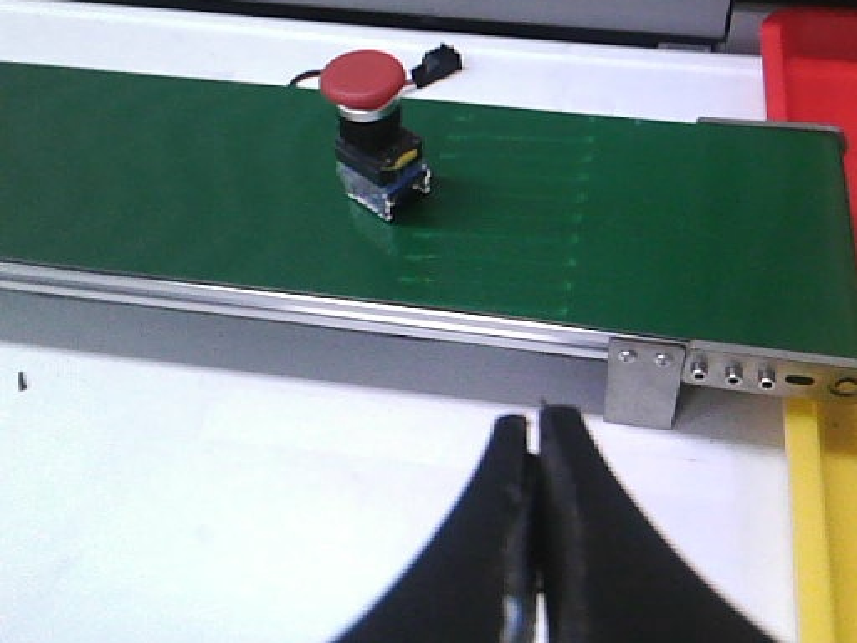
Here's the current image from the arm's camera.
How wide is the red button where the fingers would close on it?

The red button: about 3.5cm.

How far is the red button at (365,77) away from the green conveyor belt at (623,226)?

approx 13.8cm

